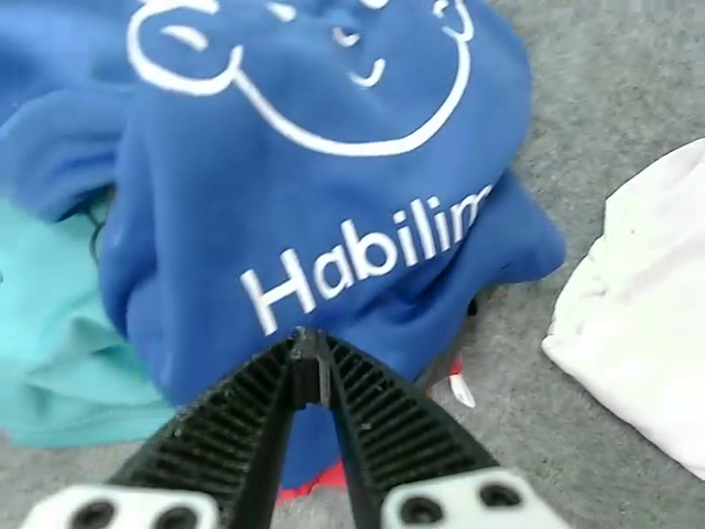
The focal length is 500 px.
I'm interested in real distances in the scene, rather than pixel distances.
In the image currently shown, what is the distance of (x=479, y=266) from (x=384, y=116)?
0.059 metres

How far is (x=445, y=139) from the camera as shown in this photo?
158 mm

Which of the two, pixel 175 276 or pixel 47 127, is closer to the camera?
pixel 175 276

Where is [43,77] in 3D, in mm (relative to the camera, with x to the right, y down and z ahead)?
(-92, -56, 155)

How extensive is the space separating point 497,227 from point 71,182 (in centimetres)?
14.9

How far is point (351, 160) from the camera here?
0.143 metres

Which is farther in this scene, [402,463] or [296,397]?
[296,397]

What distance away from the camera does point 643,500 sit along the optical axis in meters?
0.254

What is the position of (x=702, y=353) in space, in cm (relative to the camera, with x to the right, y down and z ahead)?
(17.7, 4.6, 24.6)

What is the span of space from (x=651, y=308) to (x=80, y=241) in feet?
0.849

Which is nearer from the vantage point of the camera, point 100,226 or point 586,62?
point 100,226

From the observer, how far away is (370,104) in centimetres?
14.8

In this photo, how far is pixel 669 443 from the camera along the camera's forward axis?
0.809 feet

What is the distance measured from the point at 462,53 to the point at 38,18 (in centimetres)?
13.4

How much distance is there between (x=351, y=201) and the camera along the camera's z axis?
144mm

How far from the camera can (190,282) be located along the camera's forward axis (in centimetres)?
12.9

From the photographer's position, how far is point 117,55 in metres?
0.149

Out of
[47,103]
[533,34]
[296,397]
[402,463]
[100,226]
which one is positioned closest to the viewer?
[402,463]

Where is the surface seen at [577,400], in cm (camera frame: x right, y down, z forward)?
(11.6, 7.0, 24.8)

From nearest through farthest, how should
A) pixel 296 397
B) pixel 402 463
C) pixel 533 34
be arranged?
pixel 402 463 < pixel 296 397 < pixel 533 34

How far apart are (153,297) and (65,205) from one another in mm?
72

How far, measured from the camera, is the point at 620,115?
232 millimetres

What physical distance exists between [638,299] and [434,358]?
12.4 cm
